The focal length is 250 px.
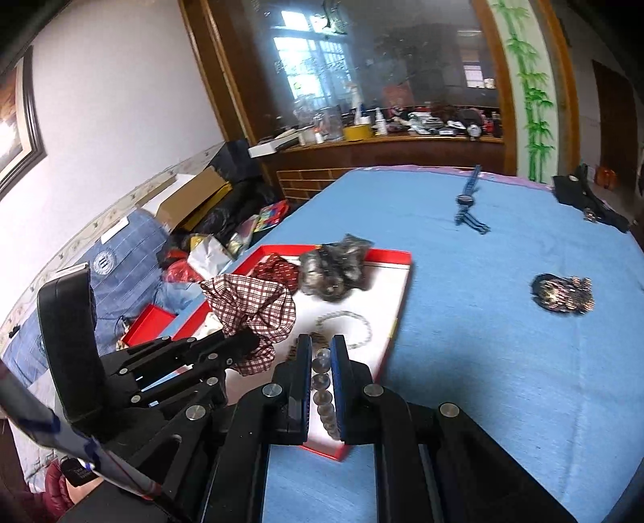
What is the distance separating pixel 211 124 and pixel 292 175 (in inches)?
33.86

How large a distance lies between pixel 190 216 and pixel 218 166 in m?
0.46

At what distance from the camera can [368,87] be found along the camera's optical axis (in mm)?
814

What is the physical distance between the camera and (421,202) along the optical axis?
47.7cm

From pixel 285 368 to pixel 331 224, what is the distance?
43.0 cm

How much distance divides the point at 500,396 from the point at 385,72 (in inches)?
43.37

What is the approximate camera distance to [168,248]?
40.67 inches

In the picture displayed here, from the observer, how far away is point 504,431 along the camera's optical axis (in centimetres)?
13.8

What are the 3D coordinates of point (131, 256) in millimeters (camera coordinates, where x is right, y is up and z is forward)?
(-961, 111, 1009)

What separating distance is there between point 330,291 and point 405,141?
2.331 ft

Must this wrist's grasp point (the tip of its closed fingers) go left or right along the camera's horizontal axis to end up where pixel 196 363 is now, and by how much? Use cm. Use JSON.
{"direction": "left", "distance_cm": 8.2}

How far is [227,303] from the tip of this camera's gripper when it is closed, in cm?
8.2

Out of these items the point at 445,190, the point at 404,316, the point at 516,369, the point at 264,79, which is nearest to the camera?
the point at 516,369

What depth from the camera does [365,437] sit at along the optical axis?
62 millimetres

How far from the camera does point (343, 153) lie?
90.1 centimetres

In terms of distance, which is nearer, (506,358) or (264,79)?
(506,358)

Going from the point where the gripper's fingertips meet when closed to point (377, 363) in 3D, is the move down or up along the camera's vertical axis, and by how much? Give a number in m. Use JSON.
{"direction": "down", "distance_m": 0.049}

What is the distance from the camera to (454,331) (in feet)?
0.78

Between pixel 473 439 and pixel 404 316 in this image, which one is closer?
pixel 473 439

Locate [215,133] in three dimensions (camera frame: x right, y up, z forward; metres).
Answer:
(-0.731, 1.036, 1.440)

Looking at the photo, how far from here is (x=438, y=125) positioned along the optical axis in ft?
2.15

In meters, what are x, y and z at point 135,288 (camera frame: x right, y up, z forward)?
(-0.926, -0.051, 1.011)

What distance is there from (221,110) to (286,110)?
1.408ft

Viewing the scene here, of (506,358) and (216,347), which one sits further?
(506,358)

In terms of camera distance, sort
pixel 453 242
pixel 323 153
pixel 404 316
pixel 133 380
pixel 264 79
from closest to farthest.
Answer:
1. pixel 133 380
2. pixel 404 316
3. pixel 453 242
4. pixel 323 153
5. pixel 264 79

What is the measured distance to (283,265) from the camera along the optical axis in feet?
1.19

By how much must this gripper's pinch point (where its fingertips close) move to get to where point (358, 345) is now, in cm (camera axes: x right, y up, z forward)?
(4.2, -3.5, 12.8)
